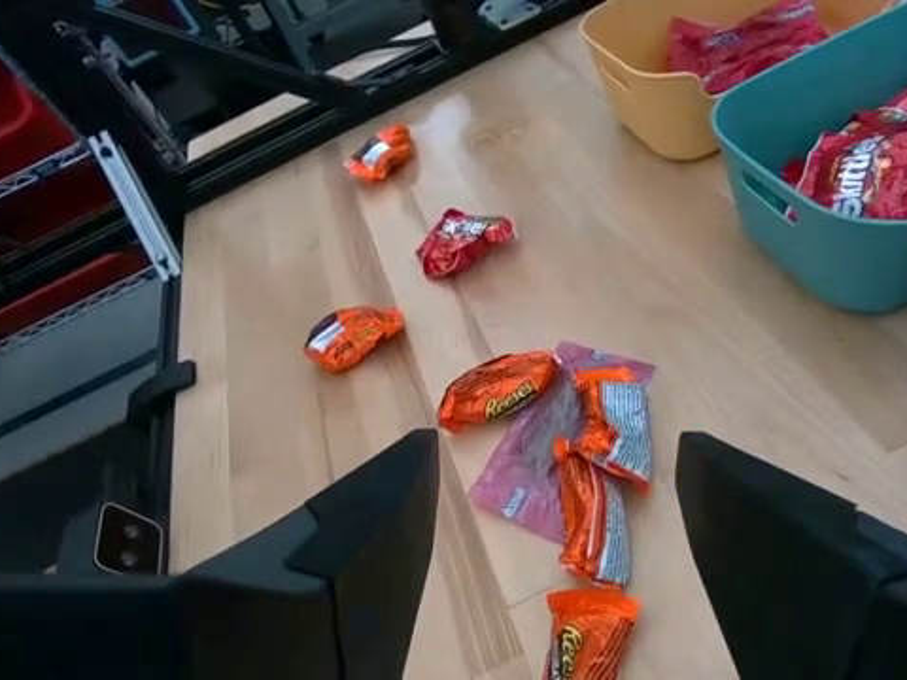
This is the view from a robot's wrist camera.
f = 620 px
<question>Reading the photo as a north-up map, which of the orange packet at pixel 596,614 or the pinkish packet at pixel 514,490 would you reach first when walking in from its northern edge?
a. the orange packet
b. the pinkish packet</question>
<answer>b.</answer>
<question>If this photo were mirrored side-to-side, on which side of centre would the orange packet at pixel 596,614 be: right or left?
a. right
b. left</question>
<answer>b.</answer>
